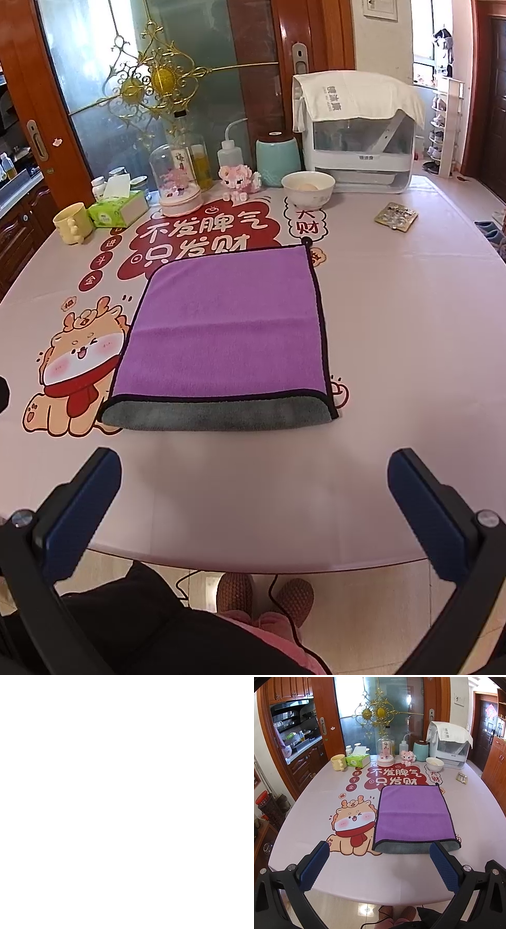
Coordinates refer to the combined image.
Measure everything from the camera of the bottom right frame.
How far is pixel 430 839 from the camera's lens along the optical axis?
35.7 cm

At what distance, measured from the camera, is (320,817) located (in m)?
0.457

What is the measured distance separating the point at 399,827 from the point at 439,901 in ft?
0.942

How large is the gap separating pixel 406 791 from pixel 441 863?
46.7cm

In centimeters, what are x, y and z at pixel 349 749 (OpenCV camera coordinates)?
(-21.6, -39.2, 78.2)

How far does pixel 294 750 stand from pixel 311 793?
1.302 m

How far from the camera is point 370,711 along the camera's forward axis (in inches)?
26.04

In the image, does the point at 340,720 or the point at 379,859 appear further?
the point at 340,720

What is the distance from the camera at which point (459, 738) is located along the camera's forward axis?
1.695ft

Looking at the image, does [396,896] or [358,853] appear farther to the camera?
[358,853]

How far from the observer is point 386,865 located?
313mm

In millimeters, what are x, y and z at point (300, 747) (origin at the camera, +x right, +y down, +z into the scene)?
(-1156, -832, 1316)

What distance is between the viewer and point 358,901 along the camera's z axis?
0.241m

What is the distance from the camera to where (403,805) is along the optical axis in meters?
0.471

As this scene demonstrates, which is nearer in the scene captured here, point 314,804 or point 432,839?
point 432,839

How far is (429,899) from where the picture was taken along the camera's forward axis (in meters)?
0.226

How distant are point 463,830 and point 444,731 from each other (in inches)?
21.53

